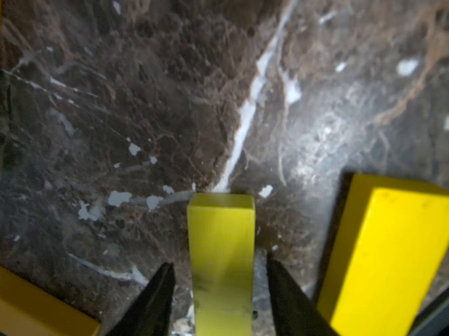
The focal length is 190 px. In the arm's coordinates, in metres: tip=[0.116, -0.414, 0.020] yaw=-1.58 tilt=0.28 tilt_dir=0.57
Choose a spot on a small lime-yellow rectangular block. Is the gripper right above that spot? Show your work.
Small lime-yellow rectangular block: at (219, 226)
Spot straight below the gripper: (218, 269)
Gap right in the picture ≈ 0.003 m
Gap up in the picture ≈ 0.029 m
Picture right, in the arm's axes = (cos(yaw), sin(yaw)) = (cos(-1.58), sin(-1.58)) = (-0.009, -1.000)
Picture up, in the arm's axes = (-sin(yaw), cos(yaw)) = (1.000, -0.009)
Move = gap right × picture right + gap up × picture up = 0.003 × (-0.009, -1.000) + 0.029 × (1.000, -0.009) = (0.029, -0.003) m
Target = tip + move = (0.116, -0.414) + (0.029, -0.003) = (0.145, -0.417) m
Length of the move = √(0.029² + (-0.003)²) = 0.029 m
Lined up (within 0.02 m)? 0.029 ≥ 0.02, so no
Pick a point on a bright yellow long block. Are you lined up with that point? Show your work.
Bright yellow long block: at (385, 255)
Spot straight below the gripper: (218, 269)
Gap right in the picture ≈ 0.066 m
Gap up in the picture ≈ 0.023 m
Picture right, in the arm's axes = (cos(yaw), sin(yaw)) = (cos(-1.58), sin(-1.58)) = (-0.009, -1.000)
Picture up, in the arm's axes = (-sin(yaw), cos(yaw)) = (1.000, -0.009)
Move = gap right × picture right + gap up × picture up = 0.066 × (-0.009, -1.000) + 0.023 × (1.000, -0.009) = (0.022, -0.066) m
Target = tip + move = (0.116, -0.414) + (0.022, -0.066) = (0.138, -0.480) m
Length of the move = √(0.022² + (-0.066)²) = 0.070 m
Lined up (within 0.02 m)? 0.070 ≥ 0.02, so no
